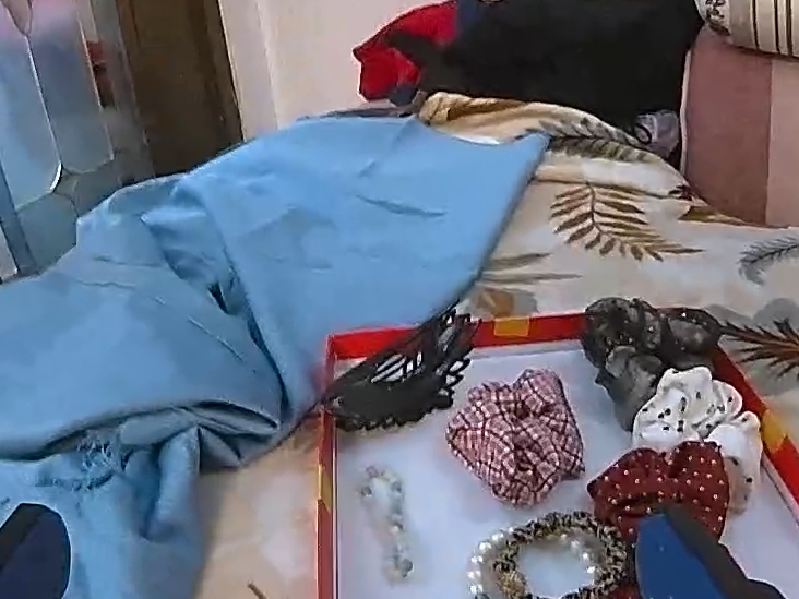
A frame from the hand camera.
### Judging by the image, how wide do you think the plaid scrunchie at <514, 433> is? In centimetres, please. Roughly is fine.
Around 7 cm.

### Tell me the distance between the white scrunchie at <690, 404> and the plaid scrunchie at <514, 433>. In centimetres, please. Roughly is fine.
Around 10 cm.

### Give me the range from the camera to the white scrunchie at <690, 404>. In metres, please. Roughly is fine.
Around 0.34 m.

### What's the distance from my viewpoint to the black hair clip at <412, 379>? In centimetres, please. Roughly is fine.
Around 40 cm.

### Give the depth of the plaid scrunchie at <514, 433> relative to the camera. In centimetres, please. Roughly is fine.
Around 34 cm.

